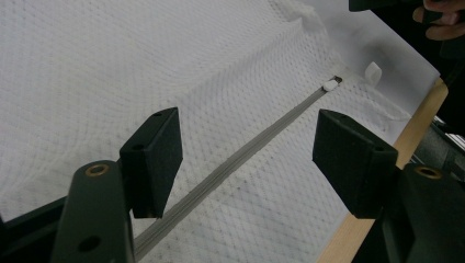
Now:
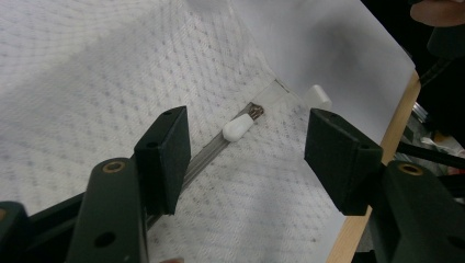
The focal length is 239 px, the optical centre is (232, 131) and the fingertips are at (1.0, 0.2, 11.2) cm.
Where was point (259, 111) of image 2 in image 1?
[339, 80]
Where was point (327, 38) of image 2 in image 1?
[374, 54]
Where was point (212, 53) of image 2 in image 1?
[314, 51]
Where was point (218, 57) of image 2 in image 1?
[317, 53]
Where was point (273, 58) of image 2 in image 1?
[344, 57]
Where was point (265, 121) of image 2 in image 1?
[344, 85]
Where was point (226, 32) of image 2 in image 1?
[322, 41]
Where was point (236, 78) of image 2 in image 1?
[326, 64]
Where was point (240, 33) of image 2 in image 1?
[329, 42]
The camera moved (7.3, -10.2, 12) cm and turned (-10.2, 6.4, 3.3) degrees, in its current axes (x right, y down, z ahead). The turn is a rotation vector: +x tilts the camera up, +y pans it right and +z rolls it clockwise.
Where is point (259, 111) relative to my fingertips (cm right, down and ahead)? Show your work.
Same point in image 1: (339, 80)
Lens distortion: small
Without the rotation = (339, 80) rotated by (10.2, -6.4, -3.3) degrees = (309, 31)
Disparity in y = 31 − 111 = -80 px
Pixels from centre = 31 − 131 = -100 px
Depth = (focal length × move down − pixels from centre × move ahead) ÷ disparity = (239 × (-10.2) − (-100) × 12) ÷ (-80) = (-2437.8 − (-1200)) ÷ (-80) = -1237.8 ÷ (-80) = 15.5 cm
Right of the camera = (x − centre x) × depth ÷ focal length = (259 − 232) × 15.5 ÷ 239 = 1.8 cm
Down from the camera = (y − centre y) × depth ÷ focal length = (111 − 131) × 15.5 ÷ 239 = -1.3 cm
From the fingertips = (right, down, depth) − fingertips = (1.8, -1.3, 15.5) − (1.0, 0.2, 11.2) = (0.8, -1.5, 4.3) cm
Would the fingertips close on that exact spot? no
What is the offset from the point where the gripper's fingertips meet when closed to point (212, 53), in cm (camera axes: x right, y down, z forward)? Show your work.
Same point in image 1: (314, 51)
Lens distortion: small
Without the rotation = (314, 51) rotated by (10.2, -6.4, -3.3) degrees = (284, -1)
Disparity in x = 284 − 212 = 72 px
Pixels from centre = 284 − 232 = 52 px
Depth = (focal length × move right − pixels from centre × move ahead) ÷ disparity = (239 × 7.3 − 52 × 12) ÷ 72 = (1744.7 − 624) ÷ 72 = 1120.7 ÷ 72 = 15.6 cm
Right of the camera = (x − centre x) × depth ÷ focal length = (212 − 232) × 15.6 ÷ 239 = -1.3 cm
Down from the camera = (y − centre y) × depth ÷ focal length = (53 − 131) × 15.6 ÷ 239 = -5.1 cm
From the fingertips = (right, down, depth) − fingertips = (-1.3, -5.1, 15.6) − (1.0, 0.2, 11.2) = (-2.3, -5.3, 4.4) cm
Would the fingertips close on that exact spot? no
